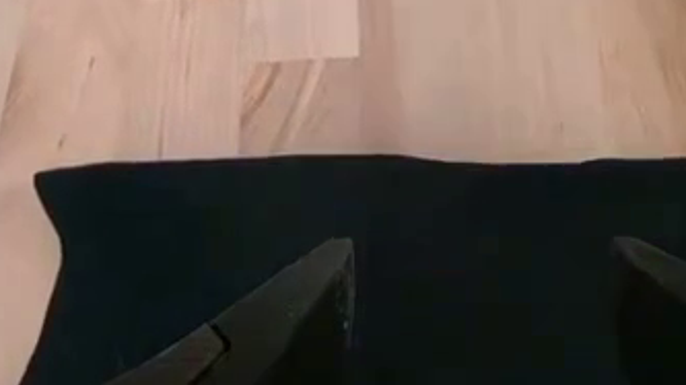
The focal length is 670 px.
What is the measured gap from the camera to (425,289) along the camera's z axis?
20.9 centimetres

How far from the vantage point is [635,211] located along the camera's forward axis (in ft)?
0.71

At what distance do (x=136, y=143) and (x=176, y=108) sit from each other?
0.063 feet

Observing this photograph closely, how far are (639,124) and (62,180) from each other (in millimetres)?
205

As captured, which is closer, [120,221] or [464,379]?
[464,379]

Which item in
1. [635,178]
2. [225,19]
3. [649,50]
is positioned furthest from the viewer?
[225,19]

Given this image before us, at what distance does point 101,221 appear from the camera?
233 mm

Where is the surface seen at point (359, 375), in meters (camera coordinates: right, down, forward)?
(0.006, 0.053, 0.199)

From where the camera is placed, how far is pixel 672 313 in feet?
0.27

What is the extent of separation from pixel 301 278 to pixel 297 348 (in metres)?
0.01

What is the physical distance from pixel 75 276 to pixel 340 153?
0.10 m

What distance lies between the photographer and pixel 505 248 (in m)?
0.21

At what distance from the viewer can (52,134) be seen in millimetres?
265

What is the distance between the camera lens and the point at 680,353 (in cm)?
8.0

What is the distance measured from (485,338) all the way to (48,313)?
0.14 m

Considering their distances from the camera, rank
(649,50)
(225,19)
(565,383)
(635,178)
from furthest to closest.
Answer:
1. (225,19)
2. (649,50)
3. (635,178)
4. (565,383)

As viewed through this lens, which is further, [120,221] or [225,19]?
[225,19]

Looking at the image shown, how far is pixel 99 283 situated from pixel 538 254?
143 mm

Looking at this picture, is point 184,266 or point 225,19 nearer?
point 184,266

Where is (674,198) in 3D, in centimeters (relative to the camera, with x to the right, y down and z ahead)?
(11.4, 0.2, 21.8)

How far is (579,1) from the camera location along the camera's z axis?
10.36 inches

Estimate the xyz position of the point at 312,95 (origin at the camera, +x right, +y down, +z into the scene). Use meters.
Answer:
(-0.011, -0.037, 0.260)

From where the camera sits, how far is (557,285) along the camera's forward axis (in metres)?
0.21
